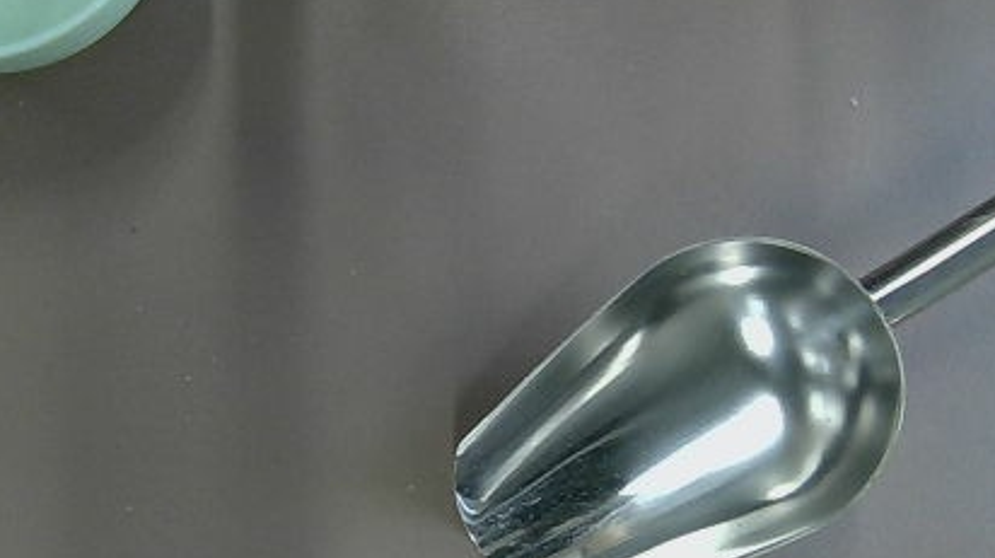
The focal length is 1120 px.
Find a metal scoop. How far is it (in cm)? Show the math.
Position in the image: (720, 407)
Edges: (733, 239), (894, 437)
Span in pixels = √((894 − 733)² + (437 − 239)²) = 255 px
Physical span ≈ 7.9 cm
Distance = focal length × physical span ÷ span in pixels = 1120 × 7.9 ÷ 255 = 34.7 cm
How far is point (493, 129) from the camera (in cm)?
38.7
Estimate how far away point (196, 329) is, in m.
0.388
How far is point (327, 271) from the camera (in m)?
0.388
